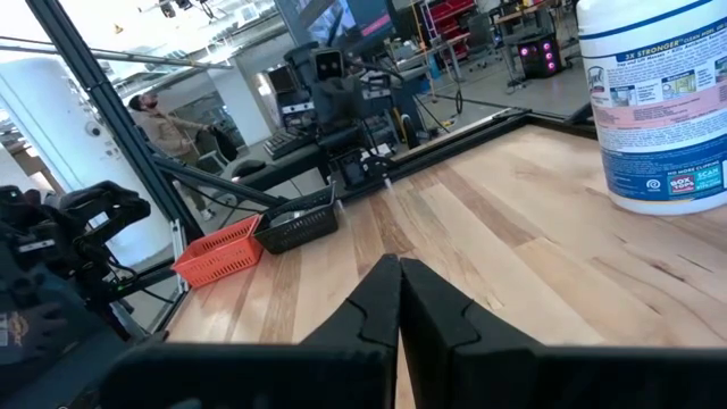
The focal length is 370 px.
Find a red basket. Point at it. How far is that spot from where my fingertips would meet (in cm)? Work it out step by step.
Where the fingertips would meet: pixel (401, 269), depth ≈ 10.9 cm
Red basket: pixel (225, 251), depth ≈ 63.3 cm
Ahead = object depth − fingertip depth = 63.3 − 10.9 = 52.4 cm
Right of the fingertips ≈ -25.1 cm
Down from the fingertips ≈ 5.9 cm
Total distance = √(ahead² + right² + down²) = √(52.4² + (-25.1)² + 5.9²) = 58.4 cm
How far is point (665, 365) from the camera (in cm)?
3.5
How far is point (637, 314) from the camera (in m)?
0.27
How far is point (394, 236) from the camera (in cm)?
53.8
